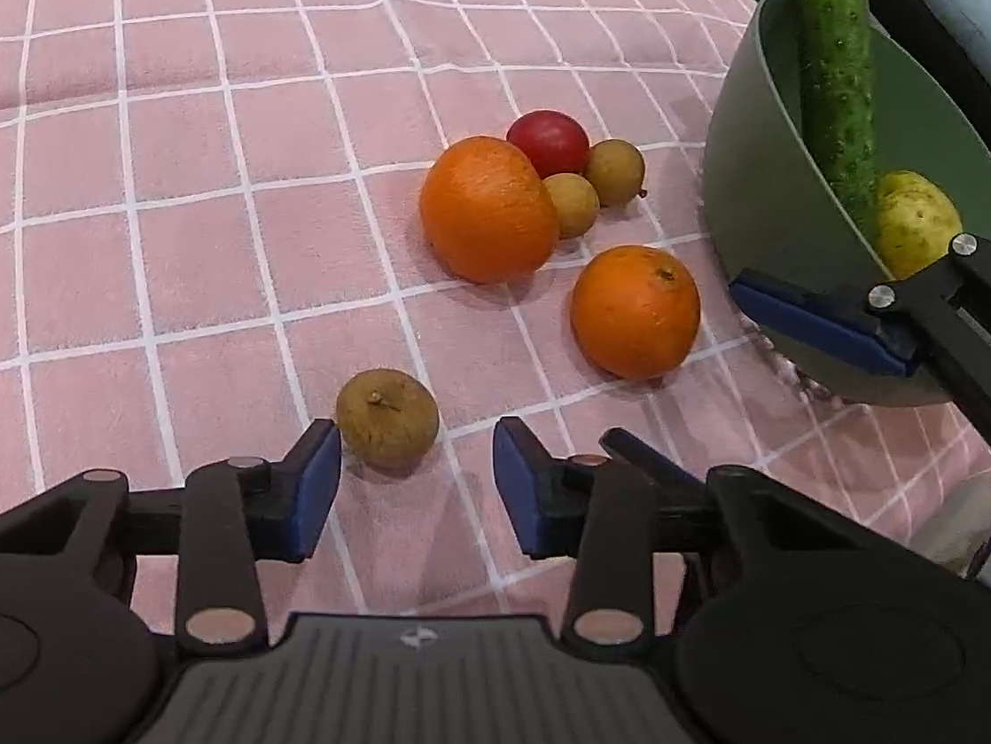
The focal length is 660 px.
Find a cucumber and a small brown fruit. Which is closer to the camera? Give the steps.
Cucumber: at (838, 82), depth ≈ 22.8 cm
Small brown fruit: at (387, 419), depth ≈ 16.4 cm
Compare the depths: 16.4 < 22.8
Closer to the camera: small brown fruit
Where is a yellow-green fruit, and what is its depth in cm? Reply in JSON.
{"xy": [913, 222], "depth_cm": 23.4}
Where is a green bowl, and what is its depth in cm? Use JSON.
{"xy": [760, 128], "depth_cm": 19.6}
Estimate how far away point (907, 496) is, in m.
0.226
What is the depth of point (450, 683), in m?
0.051
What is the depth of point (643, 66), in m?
0.307
